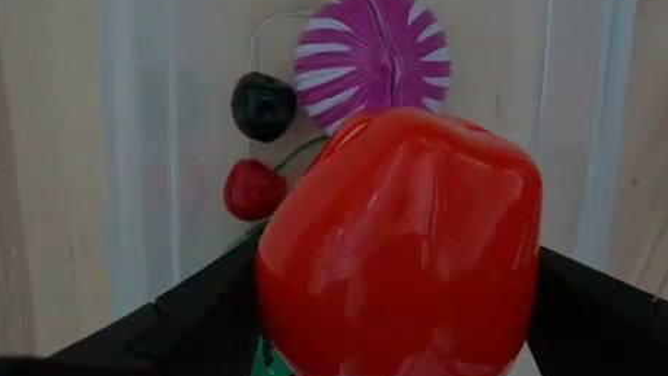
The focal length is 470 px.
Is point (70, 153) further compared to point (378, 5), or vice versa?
point (70, 153)

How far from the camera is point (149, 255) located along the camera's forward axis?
0.195 metres

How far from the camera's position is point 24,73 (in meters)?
0.179

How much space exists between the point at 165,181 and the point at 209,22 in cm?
6.4

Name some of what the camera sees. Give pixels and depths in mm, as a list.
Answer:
- little red cherry (253, 188): 175 mm
- purple-and-white striped bulb (374, 53): 142 mm
- red pepper (400, 263): 75 mm

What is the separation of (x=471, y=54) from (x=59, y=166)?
0.560 feet

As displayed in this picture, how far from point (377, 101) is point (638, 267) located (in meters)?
0.162

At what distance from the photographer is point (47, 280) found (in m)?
0.193

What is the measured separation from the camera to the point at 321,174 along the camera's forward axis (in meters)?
0.085

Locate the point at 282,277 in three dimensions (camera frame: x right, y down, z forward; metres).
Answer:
(-0.009, 0.016, 0.083)

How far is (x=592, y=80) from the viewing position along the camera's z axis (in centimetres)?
20.0

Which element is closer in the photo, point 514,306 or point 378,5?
point 514,306

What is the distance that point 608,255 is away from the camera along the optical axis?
215mm

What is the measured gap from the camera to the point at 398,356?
7.8cm

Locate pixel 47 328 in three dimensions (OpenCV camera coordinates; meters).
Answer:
(-0.118, 0.058, 0.196)

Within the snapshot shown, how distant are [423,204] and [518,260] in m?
0.020

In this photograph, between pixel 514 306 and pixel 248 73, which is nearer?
pixel 514 306

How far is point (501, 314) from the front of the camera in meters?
0.079
